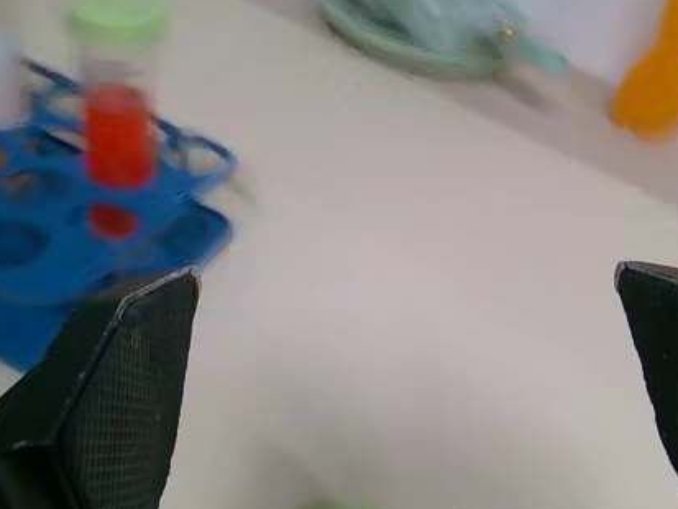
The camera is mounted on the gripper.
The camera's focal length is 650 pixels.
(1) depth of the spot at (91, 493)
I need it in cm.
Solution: 6.5 centimetres.
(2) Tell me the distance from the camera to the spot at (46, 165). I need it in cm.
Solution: 27.3 centimetres.
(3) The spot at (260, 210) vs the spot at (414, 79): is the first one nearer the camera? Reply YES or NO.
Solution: YES.
